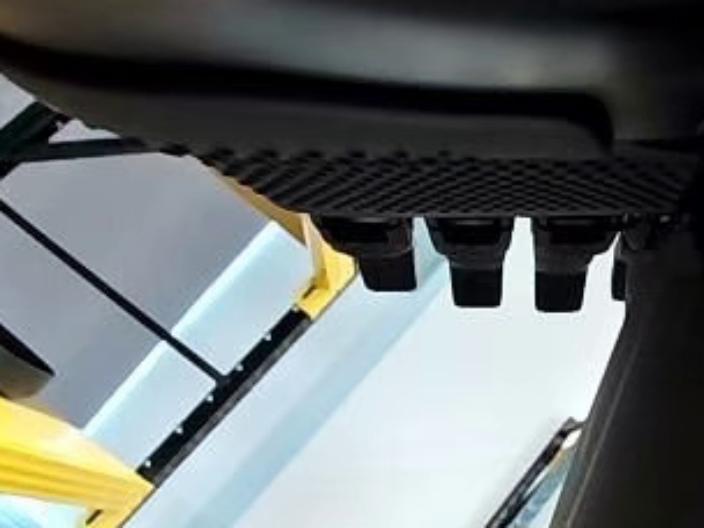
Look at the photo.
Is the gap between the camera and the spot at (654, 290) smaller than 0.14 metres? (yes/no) Yes
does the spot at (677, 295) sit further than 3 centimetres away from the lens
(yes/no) Yes
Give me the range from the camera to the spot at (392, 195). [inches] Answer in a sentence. From where the picture was taken, the spot at (392, 195) is about 3.4 inches away.
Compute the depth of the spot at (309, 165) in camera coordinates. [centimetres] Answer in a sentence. The spot at (309, 165) is at a depth of 7.7 centimetres.
